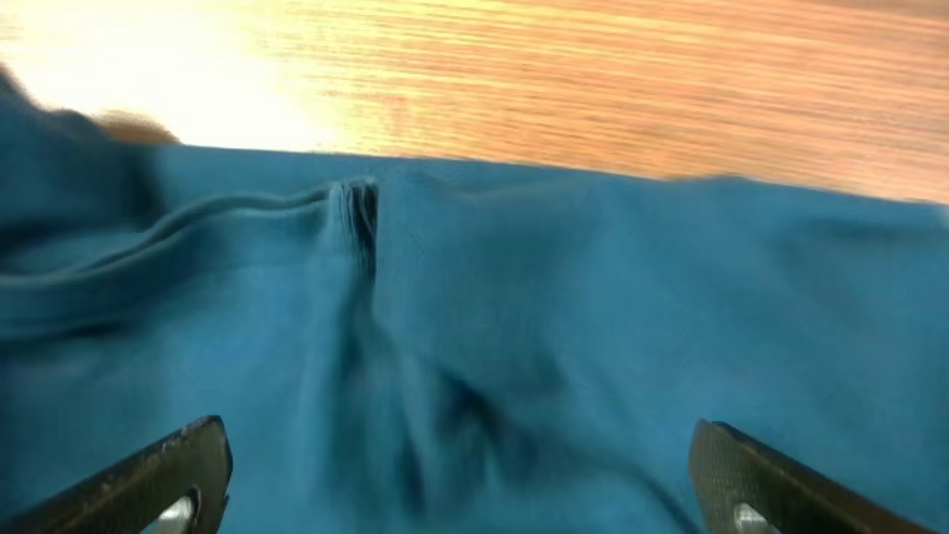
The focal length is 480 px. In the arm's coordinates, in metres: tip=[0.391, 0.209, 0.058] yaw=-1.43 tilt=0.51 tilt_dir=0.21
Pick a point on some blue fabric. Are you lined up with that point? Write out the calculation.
Blue fabric: at (460, 331)
Where the gripper would land: (477, 388)
Offset right in the picture ≈ -0.005 m
Offset up in the picture ≈ 0.019 m
Picture right, in the arm's axes = (cos(yaw), sin(yaw)) = (cos(-1.43), sin(-1.43)) = (0.140, -0.990)
Picture up, in the arm's axes = (-sin(yaw), cos(yaw)) = (0.990, 0.140)
Move = offset right × picture right + offset up × picture up = -0.005 × (0.140, -0.990) + 0.019 × (0.990, 0.140) = (0.018, 0.008) m
New position = tip + move = (0.391, 0.209) + (0.018, 0.008) = (0.409, 0.217) m
Length of the move = √(0.018² + 0.008²) = 0.01970 m
Lined up (within 0.02 m)? 0.01970 < 0.02, so yes
